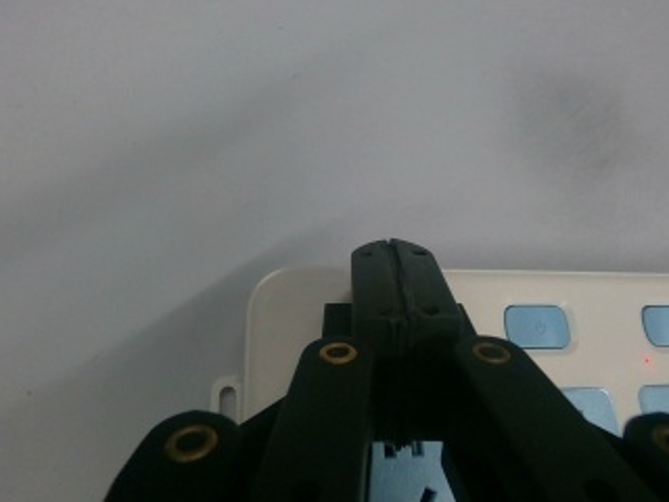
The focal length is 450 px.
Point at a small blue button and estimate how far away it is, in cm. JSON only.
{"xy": [536, 325], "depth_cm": 11.6}
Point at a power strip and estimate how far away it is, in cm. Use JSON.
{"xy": [647, 341], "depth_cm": 12.1}
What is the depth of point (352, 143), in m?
0.160
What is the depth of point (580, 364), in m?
0.115
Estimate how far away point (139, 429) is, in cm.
11.9
